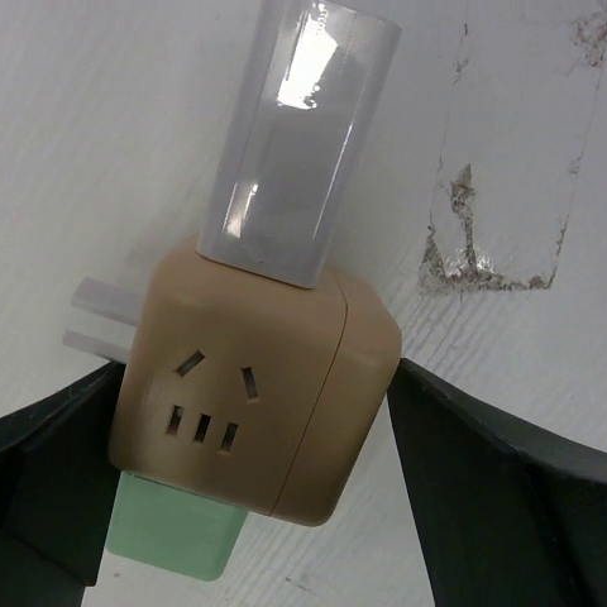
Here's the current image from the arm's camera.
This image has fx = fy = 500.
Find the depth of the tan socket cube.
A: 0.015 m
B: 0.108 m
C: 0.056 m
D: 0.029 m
B

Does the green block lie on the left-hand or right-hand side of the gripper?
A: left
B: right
A

